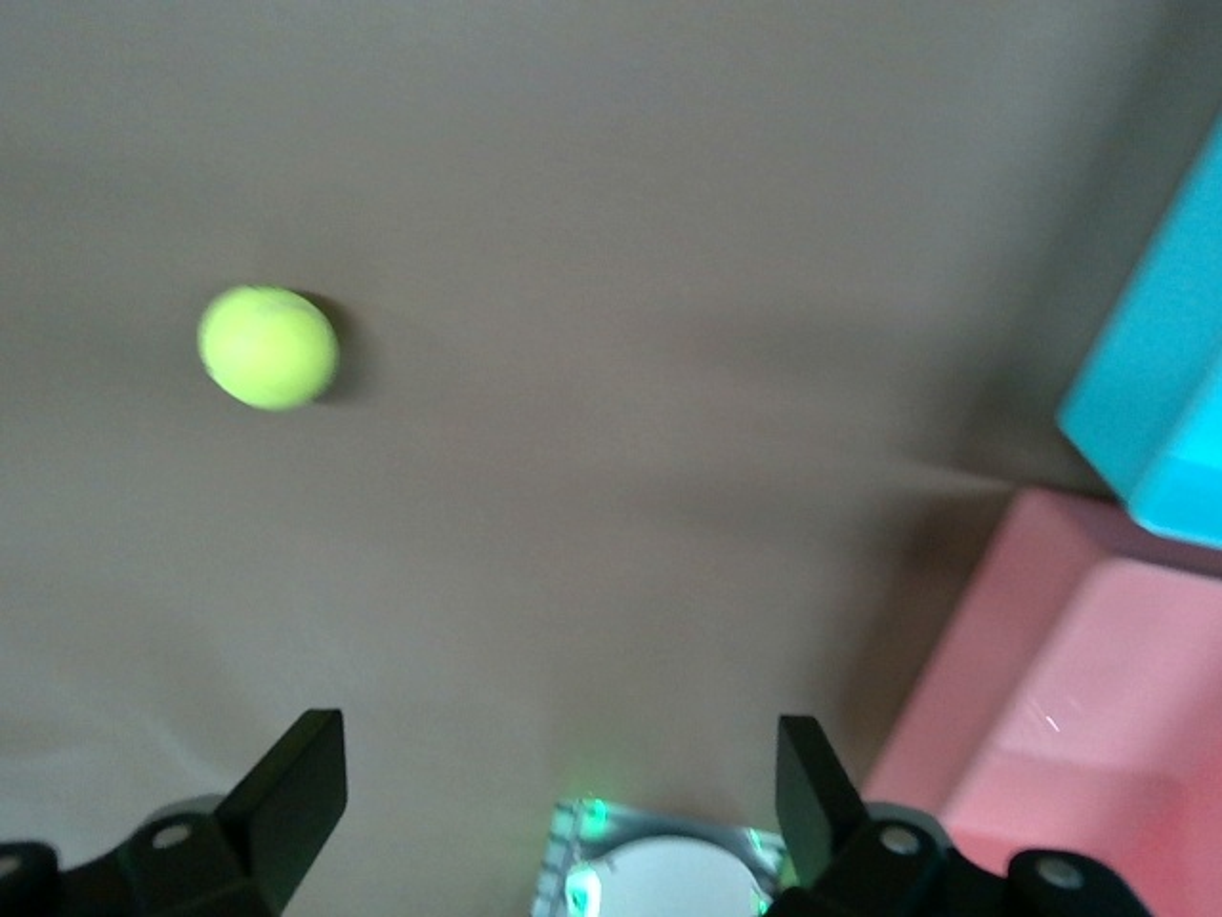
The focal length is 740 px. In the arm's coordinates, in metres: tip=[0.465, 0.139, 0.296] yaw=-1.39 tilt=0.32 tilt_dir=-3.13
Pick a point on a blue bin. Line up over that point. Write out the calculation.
Blue bin: pixel (1142, 402)
Where the gripper would land: (618, 353)
Gap right in the image ≈ 0.259 m
Gap up in the image ≈ -0.003 m
Image right, in the arm's axes = (cos(yaw), sin(yaw)) = (cos(-1.39), sin(-1.39)) = (0.180, -0.984)
Image up, in the arm's axes = (-sin(yaw), cos(yaw)) = (0.984, 0.180)
Move = gap right × image right + gap up × image up = 0.259 × (0.180, -0.984) + (-0.003) × (0.984, 0.180) = (0.044, -0.255) m
Goal = tip + move = (0.465, 0.139) + (0.044, -0.255) = (0.509, -0.116) m
Length of the move = √(0.044² + (-0.255)²) = 0.259 m
Already lined up (within 0.02 m)? 0.259 ≥ 0.02, so no
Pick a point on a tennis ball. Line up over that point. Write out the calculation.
Tennis ball: pixel (270, 348)
Where the gripper would land: (618, 353)
Gap right in the image ≈ -0.176 m
Gap up in the image ≈ 0.020 m
Image right, in the arm's axes = (cos(yaw), sin(yaw)) = (cos(-1.39), sin(-1.39)) = (0.180, -0.984)
Image up, in the arm's axes = (-sin(yaw), cos(yaw)) = (0.984, 0.180)
Move = gap right × image right + gap up × image up = -0.176 × (0.180, -0.984) + 0.020 × (0.984, 0.180) = (-0.012, 0.177) m
Goal = tip + move = (0.465, 0.139) + (-0.012, 0.177) = (0.453, 0.316) m
Length of the move = √((-0.012)² + 0.177²) = 0.177 m
Already lined up (within 0.02 m)? 0.177 ≥ 0.02, so no
